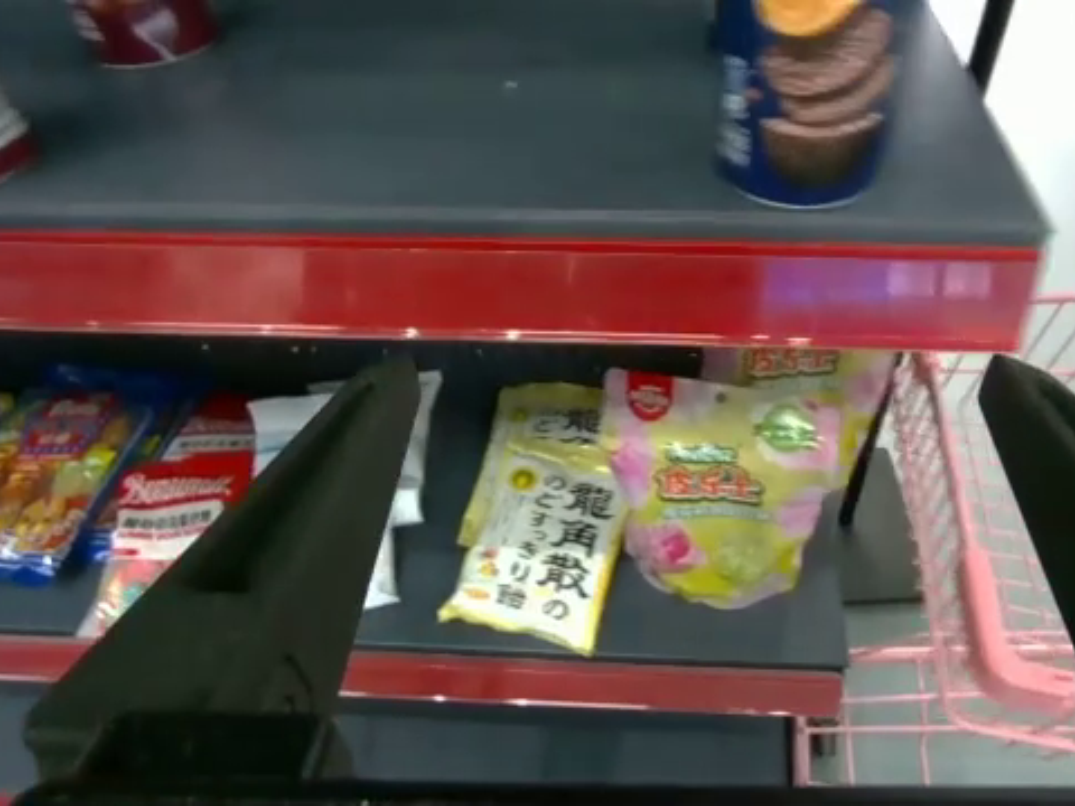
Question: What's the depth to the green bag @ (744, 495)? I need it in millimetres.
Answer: The green bag @ (744, 495) appears at a camera distance of 528 millimetres.

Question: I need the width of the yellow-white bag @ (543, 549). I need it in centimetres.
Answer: The real-world width of the yellow-white bag @ (543, 549) is close to 12.0 centimetres.

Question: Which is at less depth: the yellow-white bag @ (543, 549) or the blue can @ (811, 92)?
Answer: The nearer to the camera, of the yellow-white bag @ (543, 549) and the blue can @ (811, 92), is the blue can.

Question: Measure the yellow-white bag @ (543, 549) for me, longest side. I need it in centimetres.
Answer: In real life, the yellow-white bag @ (543, 549) is about 17.4 centimetres long.

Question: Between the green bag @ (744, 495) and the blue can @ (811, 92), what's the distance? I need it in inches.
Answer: distance from the green bag @ (744, 495) to the blue can @ (811, 92) is roughly 13.1 inches

